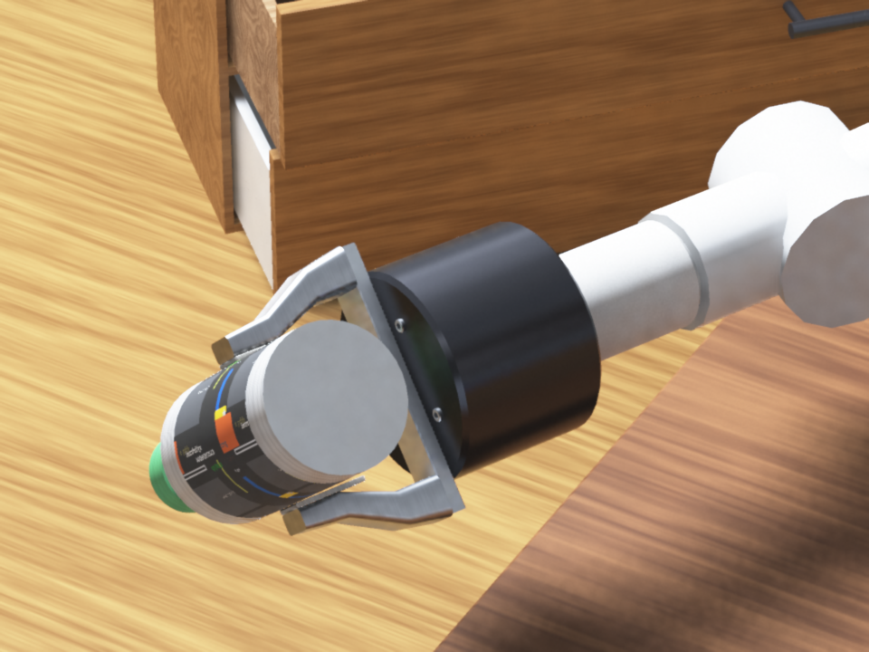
Q1. Which sits further from the lens, the bottle seen at (x=281, y=425) or the surface at (x=74, y=331)?
A1. The surface at (x=74, y=331)

Q2. Which sits further from the lens, the surface at (x=789, y=259) or the surface at (x=137, y=266)?
A2. The surface at (x=137, y=266)

Q3. Which sits further from the lens, the surface at (x=396, y=249) or the surface at (x=298, y=499)?
A3. The surface at (x=396, y=249)

Q4. Which sits further from the lens, the surface at (x=195, y=351) or the surface at (x=493, y=414)?
A4. The surface at (x=195, y=351)

Q5. distance the bottle seen at (x=281, y=425) and the surface at (x=493, y=414)
A5. 0.10 metres

Q6. Find the real distance, not the image one, between the surface at (x=789, y=259) and the surface at (x=396, y=249).
A6. 1.19 metres

